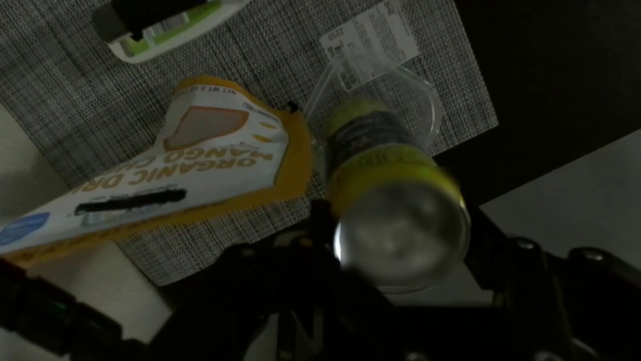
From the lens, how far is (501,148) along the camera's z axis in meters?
0.290

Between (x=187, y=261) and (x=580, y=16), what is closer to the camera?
(x=580, y=16)

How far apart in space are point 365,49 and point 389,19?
0.026 metres

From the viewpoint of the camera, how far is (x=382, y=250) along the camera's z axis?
0.143m

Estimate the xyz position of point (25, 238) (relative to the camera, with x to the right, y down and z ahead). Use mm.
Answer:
(-109, 21, 135)

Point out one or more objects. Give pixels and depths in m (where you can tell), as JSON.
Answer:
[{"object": "yellow-and-dark can", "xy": [388, 183], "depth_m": 0.138}, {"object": "mango pouch", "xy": [220, 150]}, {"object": "clear container", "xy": [434, 100]}]

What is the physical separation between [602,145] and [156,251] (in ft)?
1.234

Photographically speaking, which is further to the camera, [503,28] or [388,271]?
[503,28]

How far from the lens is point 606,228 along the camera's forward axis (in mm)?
319

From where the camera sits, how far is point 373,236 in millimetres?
142

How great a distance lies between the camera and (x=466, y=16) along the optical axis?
26.0cm

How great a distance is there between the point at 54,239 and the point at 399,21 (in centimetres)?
24.0

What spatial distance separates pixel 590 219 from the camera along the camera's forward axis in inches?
12.42

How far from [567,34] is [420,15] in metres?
0.106

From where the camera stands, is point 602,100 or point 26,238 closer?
point 26,238

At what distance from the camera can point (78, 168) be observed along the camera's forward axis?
0.295 m

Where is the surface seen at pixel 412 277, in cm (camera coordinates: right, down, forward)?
(3.5, 3.8, 14.5)

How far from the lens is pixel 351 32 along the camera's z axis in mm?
264
